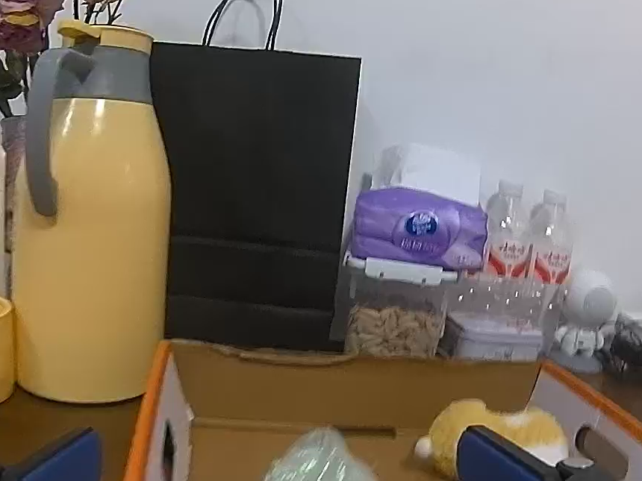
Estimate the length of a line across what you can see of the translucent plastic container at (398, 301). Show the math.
Real span ≈ 10.2 cm
Opposite edges: (350, 304), (445, 313)
Span in pixels = sqrt((445 - 350)^2 + (313 - 304)^2) = 95 px
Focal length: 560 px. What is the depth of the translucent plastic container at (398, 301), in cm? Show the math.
Depth = focal length * real span / span in pixels = 560 * 10.2 / 95 = 60.1 cm
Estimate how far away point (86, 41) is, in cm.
40.0
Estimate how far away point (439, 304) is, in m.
0.567
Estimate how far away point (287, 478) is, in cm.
29.8
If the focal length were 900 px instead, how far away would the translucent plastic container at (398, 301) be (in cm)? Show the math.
Depth = focal length * real span / span in pixels = 900 * 10.2 / 95 = 96.6 cm
